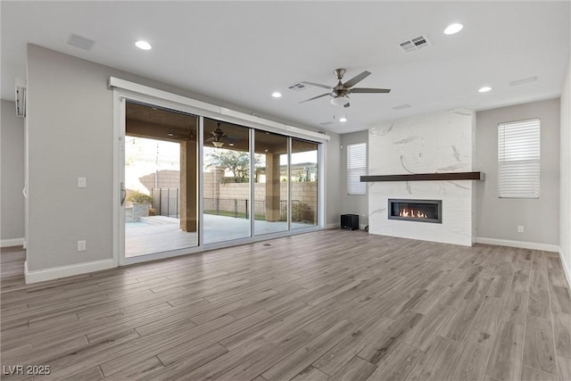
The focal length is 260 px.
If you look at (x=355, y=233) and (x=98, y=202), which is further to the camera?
(x=355, y=233)

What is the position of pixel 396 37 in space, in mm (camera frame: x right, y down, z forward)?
(1285, -1775, 3016)

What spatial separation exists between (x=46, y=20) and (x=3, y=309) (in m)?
2.96

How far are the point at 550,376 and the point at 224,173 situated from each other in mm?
5032

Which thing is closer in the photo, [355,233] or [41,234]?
[41,234]

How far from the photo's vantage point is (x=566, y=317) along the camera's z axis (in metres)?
2.36

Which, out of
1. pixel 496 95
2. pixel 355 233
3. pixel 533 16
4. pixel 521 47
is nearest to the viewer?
pixel 533 16

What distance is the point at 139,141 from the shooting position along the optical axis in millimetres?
4238

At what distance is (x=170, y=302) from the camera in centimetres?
265

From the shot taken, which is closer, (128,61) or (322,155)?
(128,61)

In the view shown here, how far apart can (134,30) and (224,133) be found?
8.45ft

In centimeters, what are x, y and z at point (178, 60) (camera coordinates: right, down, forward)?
(-148, -180, 361)

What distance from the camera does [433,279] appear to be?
11.0 ft

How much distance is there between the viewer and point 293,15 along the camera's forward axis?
8.73 feet

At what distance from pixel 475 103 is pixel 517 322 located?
454 cm

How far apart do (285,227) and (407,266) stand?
3.41 meters

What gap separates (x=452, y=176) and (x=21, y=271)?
7.61m

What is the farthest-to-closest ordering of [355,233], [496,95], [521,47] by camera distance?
1. [355,233]
2. [496,95]
3. [521,47]

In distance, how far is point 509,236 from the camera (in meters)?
5.41

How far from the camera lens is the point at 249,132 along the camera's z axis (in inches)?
228

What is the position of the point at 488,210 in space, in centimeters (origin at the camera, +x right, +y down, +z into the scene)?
(440, 43, 566)

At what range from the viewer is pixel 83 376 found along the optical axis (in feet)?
5.24

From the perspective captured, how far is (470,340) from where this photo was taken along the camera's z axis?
1990 millimetres
